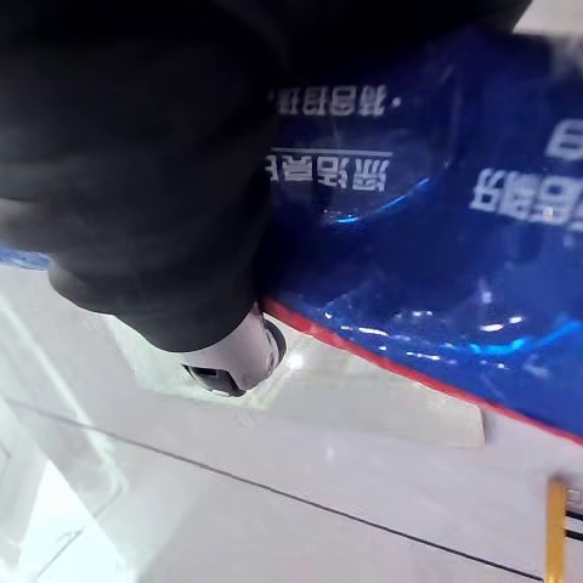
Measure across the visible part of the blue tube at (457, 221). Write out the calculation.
Physical size ≈ 5.8 cm
Endpoints: (457, 32), (457, 389)
Size in the image = 389 − 32 = 357 px
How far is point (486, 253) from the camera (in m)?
0.064
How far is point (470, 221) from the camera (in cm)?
6.5
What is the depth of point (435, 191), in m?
0.067
